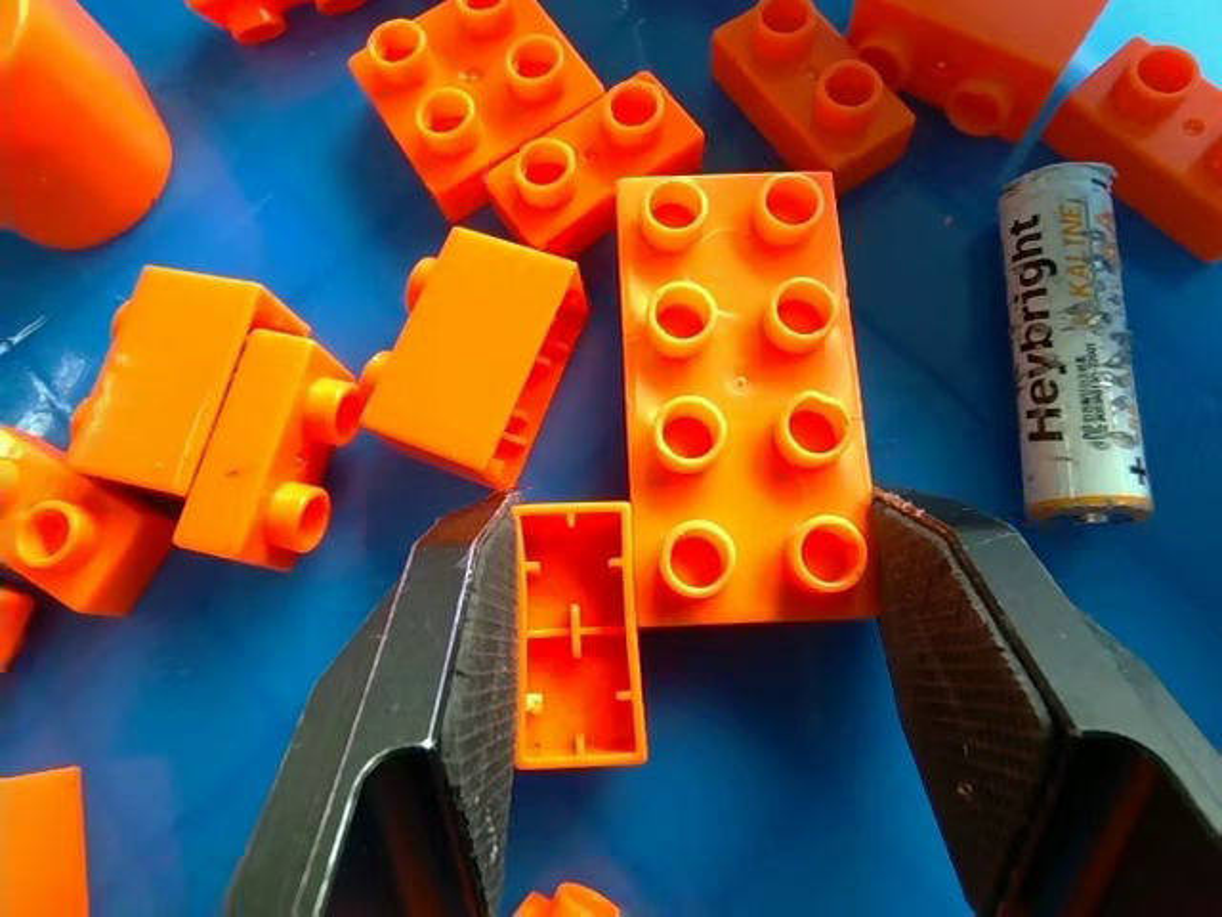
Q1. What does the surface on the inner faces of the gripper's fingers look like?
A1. The inner faces are dark and covered in a fine grid-like texture.

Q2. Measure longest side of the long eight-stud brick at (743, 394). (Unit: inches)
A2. 2.3 inches.

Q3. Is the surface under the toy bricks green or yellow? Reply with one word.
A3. Blue

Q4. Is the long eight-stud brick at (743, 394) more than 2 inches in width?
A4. No.

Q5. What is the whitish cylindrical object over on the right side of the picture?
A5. It is a worn battery with printed lettering on it.

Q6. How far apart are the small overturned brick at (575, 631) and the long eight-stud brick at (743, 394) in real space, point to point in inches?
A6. 1.5 inches.

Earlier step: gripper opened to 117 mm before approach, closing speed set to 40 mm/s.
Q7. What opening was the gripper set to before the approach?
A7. 117 mm

